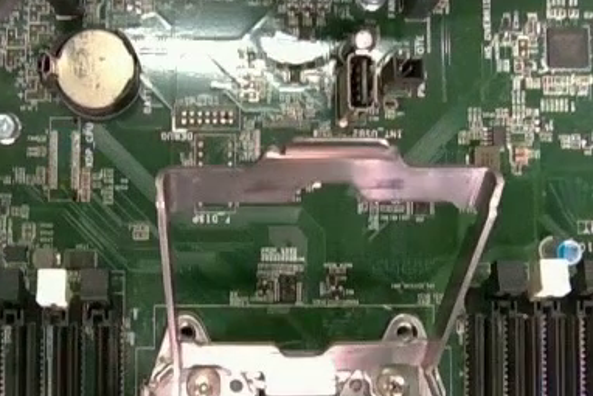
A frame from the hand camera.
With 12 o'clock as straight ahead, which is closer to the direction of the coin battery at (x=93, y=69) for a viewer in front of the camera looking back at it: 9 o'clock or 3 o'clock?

3 o'clock

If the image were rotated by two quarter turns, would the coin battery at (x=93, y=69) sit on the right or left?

right

